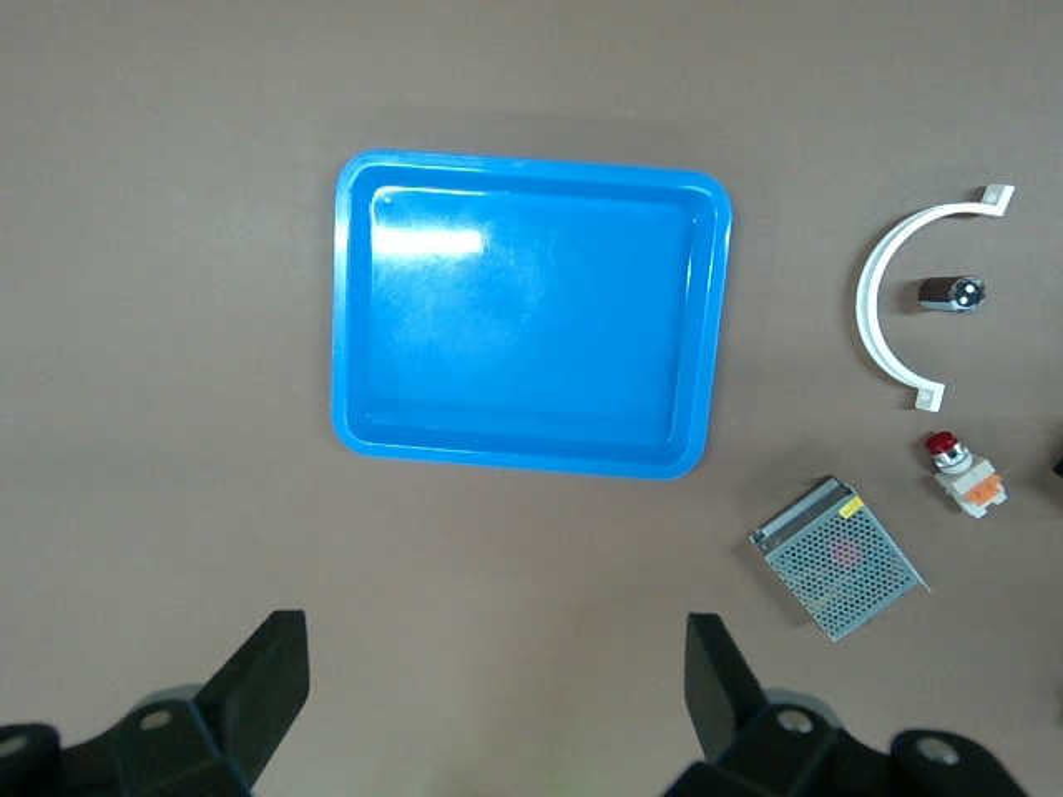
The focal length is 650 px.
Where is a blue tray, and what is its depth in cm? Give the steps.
Position in the image: (525, 322)
Edges: (335, 300), (718, 328)
Apparent size = sqrt((718 - 335)^2 + (328 - 300)^2) = 384 px
Real size: about 33.1 cm
Distance = focal length * real size / apparent size = 650 * 33.1 / 384 = 56.0 cm
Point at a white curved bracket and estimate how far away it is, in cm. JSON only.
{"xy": [999, 195], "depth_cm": 53.0}
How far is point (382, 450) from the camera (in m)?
0.581
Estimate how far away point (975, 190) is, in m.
0.551
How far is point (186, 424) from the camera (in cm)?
60.8
